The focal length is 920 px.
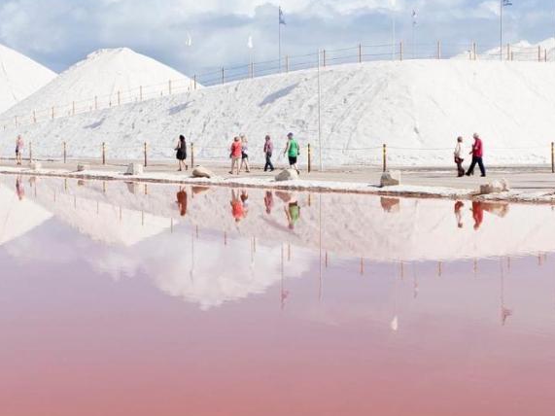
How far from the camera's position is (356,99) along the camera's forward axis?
171ft

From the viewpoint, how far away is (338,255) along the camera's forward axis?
1540cm

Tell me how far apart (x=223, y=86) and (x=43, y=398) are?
182ft

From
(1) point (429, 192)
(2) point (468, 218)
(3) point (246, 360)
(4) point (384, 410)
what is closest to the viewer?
(4) point (384, 410)

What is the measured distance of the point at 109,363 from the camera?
870 cm

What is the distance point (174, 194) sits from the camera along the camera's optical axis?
28696mm

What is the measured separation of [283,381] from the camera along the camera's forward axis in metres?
8.16

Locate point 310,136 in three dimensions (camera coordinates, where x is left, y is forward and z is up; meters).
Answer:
(-1.77, 50.46, 3.90)

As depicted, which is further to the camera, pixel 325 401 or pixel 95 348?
pixel 95 348

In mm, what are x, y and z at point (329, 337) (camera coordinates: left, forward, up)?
(-533, 9743, -1338)

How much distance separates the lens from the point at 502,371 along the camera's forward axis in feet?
27.8

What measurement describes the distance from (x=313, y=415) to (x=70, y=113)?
71577 mm

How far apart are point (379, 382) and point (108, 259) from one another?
7957 mm

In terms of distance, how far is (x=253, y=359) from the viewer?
8867 mm

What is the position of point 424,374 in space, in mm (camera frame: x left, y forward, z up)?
(-1283, 8391, -1464)

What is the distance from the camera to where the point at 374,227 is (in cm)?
1909

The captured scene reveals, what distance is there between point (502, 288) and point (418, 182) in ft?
63.1

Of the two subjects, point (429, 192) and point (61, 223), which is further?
point (429, 192)

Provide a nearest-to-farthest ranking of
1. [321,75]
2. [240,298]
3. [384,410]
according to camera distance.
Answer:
[384,410], [240,298], [321,75]

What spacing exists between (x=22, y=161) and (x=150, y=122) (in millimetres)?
10001

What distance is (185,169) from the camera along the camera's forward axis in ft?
135

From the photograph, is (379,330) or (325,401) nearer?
(325,401)

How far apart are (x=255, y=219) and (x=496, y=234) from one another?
5.63 meters
